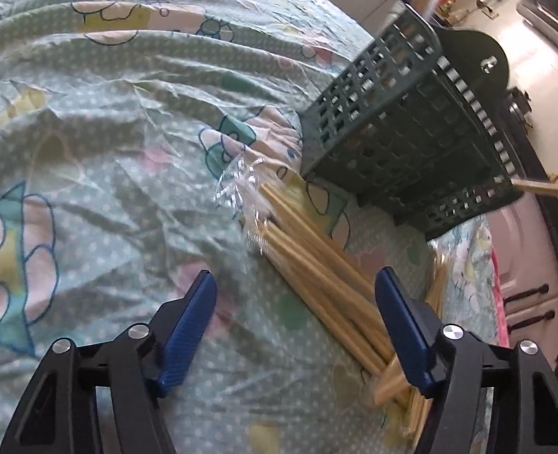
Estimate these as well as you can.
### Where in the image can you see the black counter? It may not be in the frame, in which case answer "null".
null

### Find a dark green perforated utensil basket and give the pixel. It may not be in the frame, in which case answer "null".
[403, 134]

